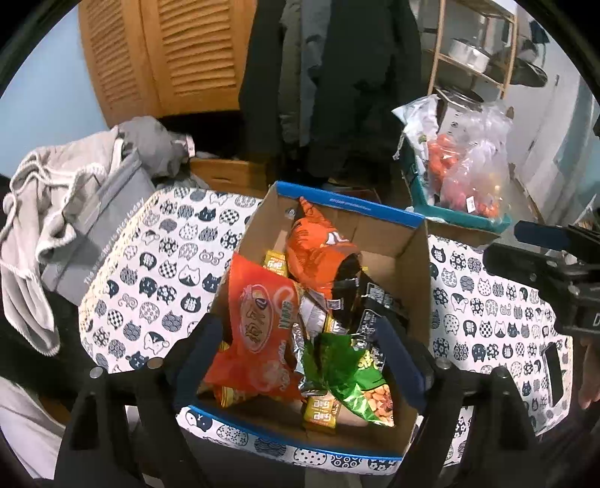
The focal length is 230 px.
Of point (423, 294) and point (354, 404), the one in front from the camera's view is point (354, 404).
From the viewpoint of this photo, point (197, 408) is 15.6 cm away.
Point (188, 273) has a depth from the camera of 36.8 cm.
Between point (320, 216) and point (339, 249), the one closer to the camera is point (339, 249).
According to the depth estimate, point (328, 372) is 21.0 cm from the camera.
